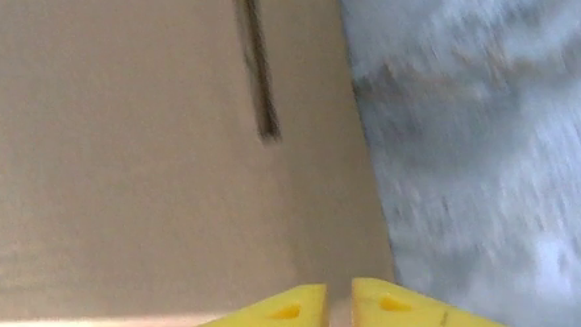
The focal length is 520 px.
### Is the box @ (141, 150) on the left or right of the gripper as seen in the photo?
Left

### How much farther forward along the tool axis is the box @ (141, 150) than the fingertips, in centimeters?
About 8.0cm

